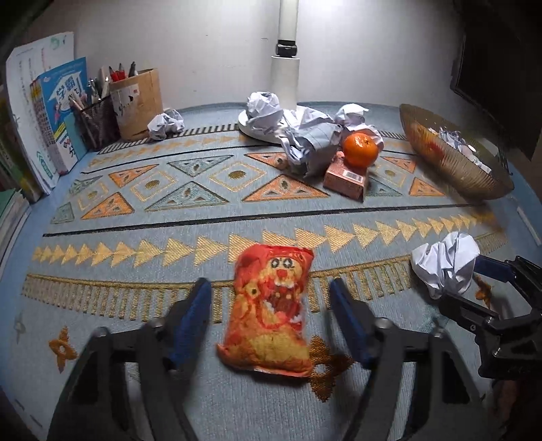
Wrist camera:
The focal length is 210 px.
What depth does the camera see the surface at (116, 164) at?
0.245m
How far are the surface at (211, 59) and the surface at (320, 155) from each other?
0.302m
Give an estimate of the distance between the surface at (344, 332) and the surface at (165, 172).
0.244m
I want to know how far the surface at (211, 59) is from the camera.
0.286m
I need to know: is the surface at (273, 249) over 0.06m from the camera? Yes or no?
yes
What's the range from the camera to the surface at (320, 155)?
0.191m
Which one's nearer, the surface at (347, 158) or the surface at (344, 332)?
the surface at (344, 332)
